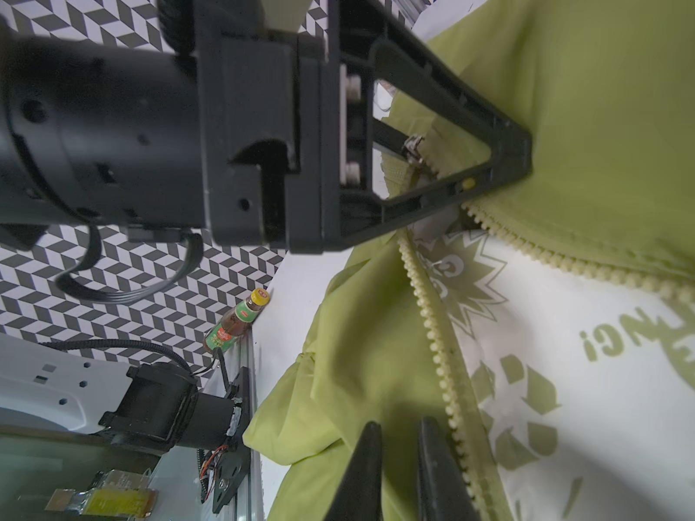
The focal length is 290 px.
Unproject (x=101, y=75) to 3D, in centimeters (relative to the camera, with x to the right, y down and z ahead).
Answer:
(-7.3, -5.2, 9.9)

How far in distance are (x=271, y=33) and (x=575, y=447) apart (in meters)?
0.144

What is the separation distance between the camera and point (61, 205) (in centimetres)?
11.1

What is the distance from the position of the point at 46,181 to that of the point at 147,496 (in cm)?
75.0

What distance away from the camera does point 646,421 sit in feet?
0.216

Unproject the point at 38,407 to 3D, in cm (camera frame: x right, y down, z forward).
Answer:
(-30.5, 13.7, 33.0)

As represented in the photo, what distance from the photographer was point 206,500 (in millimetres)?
401

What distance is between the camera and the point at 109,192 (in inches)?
4.12

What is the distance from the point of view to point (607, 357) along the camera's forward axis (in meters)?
0.075

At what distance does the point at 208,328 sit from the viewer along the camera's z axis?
70.4cm

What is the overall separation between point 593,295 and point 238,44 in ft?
0.401

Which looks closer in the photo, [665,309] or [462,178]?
[665,309]

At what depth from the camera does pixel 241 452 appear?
35.9 cm

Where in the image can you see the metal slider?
[414,151]

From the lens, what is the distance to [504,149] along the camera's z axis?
10.8 centimetres

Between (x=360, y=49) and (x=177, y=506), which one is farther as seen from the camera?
(x=177, y=506)

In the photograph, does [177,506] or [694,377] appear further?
[177,506]
